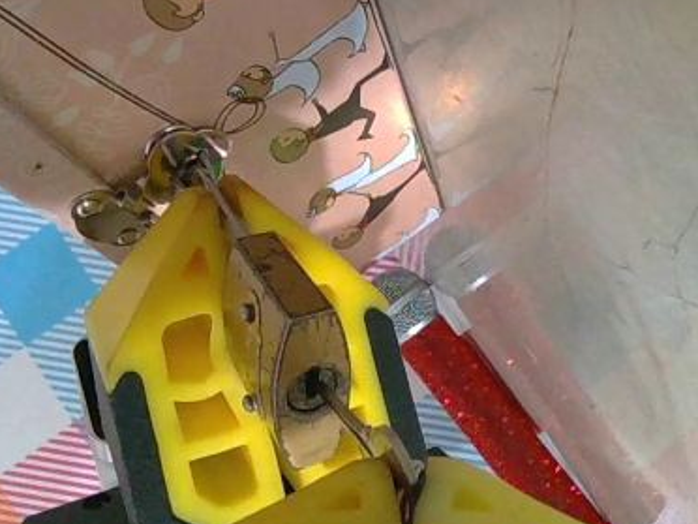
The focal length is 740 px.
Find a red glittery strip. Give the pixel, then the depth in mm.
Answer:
(501, 414), 485 mm

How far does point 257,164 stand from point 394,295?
318 millimetres

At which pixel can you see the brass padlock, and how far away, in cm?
(271,314), 12.1 cm

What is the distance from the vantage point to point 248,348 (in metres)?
0.129

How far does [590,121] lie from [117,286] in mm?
90

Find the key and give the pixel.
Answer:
[359,429]

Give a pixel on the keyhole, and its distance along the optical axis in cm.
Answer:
(301, 389), 12.1 cm

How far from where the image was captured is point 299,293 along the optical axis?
0.121 m

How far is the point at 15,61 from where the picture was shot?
13.6 centimetres

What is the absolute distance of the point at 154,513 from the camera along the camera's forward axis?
0.416 feet

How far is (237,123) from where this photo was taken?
6.64 inches

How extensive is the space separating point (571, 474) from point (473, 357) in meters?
0.096

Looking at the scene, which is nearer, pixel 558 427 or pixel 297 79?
pixel 297 79

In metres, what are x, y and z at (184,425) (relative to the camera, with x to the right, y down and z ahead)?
(-0.029, 0.029, 0.134)

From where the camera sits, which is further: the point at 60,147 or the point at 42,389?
the point at 42,389

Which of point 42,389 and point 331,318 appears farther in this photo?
point 42,389

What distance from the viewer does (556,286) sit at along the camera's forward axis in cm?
18.8

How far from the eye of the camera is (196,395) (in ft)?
0.443

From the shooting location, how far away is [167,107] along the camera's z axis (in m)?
0.157

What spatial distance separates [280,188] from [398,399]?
71 millimetres

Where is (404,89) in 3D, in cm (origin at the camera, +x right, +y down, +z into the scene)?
(1.4, -4.5, 18.8)
